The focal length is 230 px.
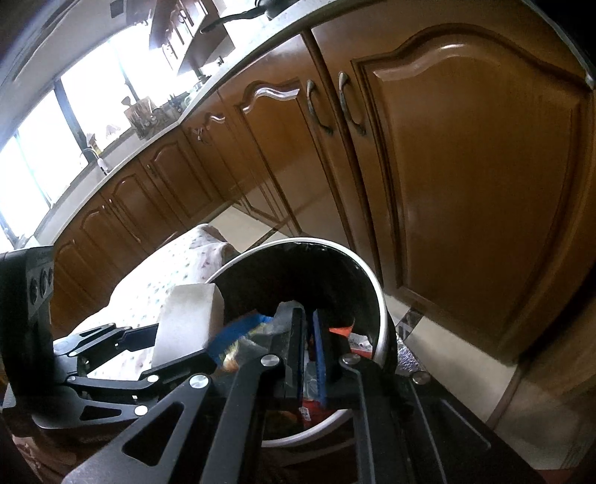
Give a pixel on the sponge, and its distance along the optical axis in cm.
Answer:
[186, 320], 15.5 cm

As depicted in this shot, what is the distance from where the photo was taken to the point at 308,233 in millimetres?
849

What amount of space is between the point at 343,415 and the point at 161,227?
5.494 ft

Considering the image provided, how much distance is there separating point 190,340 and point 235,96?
2.101 ft

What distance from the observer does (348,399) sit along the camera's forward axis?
6.5 centimetres

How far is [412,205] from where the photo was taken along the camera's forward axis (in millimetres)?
373

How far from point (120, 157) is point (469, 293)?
7.524 ft

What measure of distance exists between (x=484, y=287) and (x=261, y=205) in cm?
95.3

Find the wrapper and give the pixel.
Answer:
(309,376)

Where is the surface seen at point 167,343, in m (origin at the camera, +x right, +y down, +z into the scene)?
(-0.102, 0.066, 0.142)

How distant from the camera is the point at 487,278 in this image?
0.316 meters

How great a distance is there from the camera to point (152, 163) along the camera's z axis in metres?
1.194

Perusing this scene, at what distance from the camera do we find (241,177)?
97.2 cm

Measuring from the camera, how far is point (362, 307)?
0.703 ft

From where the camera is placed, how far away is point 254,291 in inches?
10.67

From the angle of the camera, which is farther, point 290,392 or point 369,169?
point 369,169

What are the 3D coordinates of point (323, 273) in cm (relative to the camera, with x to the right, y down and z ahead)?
(2.2, 1.8, 24.6)

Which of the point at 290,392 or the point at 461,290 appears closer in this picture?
the point at 290,392

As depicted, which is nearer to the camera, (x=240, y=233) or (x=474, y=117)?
(x=474, y=117)
